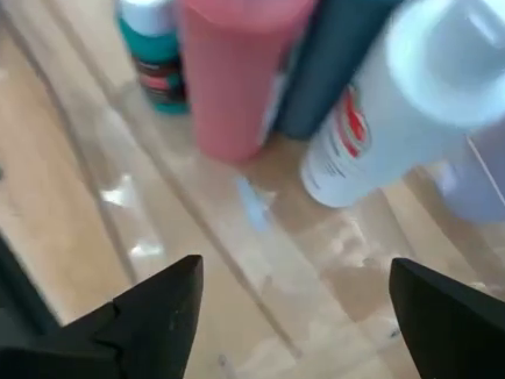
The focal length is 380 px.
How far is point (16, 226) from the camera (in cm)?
22.8
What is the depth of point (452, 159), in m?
0.26
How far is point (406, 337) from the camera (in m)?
0.10
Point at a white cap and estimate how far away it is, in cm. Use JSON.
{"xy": [492, 29], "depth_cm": 9.6}
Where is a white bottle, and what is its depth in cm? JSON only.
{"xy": [436, 87], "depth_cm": 11.7}
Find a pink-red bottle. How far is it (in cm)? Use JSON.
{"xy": [240, 30], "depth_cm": 11.9}
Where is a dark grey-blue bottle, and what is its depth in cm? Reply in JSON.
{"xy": [348, 19], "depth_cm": 13.6}
